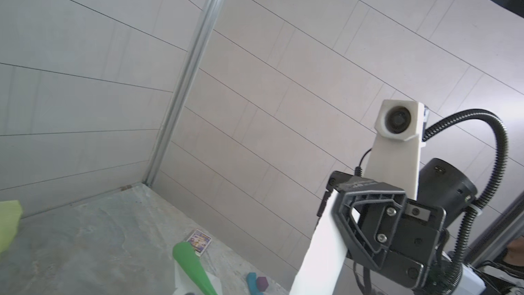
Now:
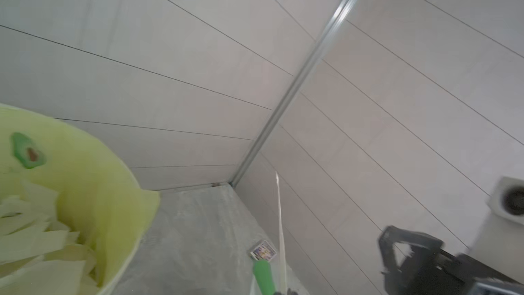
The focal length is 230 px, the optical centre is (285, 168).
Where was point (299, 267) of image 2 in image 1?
[239, 244]
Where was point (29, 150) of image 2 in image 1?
out of view
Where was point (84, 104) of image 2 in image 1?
out of view
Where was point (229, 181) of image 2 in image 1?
[142, 180]
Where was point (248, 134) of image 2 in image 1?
[150, 124]
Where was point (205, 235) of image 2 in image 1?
[123, 243]
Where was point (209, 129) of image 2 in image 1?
[96, 125]
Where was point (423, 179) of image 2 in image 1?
[328, 132]
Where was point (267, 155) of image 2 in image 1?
[180, 142]
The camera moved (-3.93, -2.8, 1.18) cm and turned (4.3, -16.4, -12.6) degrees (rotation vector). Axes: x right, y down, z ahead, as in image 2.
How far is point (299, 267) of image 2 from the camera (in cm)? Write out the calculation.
In image 1: (239, 244)
Lens distortion: small, but non-square pixels can throw off triangulation
Estimated depth ≈ 82.0 cm
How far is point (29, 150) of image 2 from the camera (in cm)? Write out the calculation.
In image 1: out of view, so can't triangulate
Estimated depth ≈ 28.2 cm
